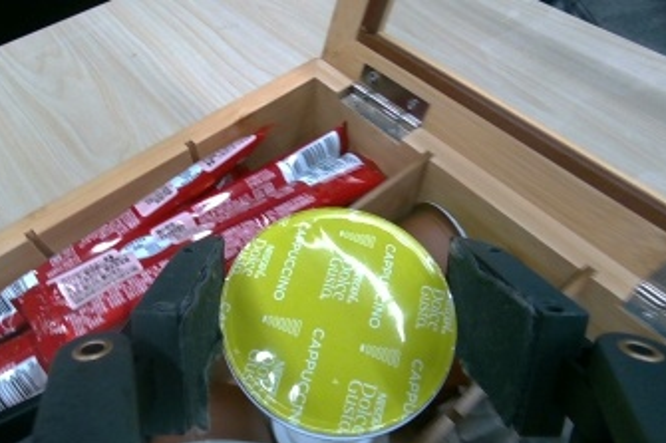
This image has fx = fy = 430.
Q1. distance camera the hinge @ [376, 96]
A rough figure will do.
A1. 19 cm

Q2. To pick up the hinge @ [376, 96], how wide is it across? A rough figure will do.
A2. 2 cm

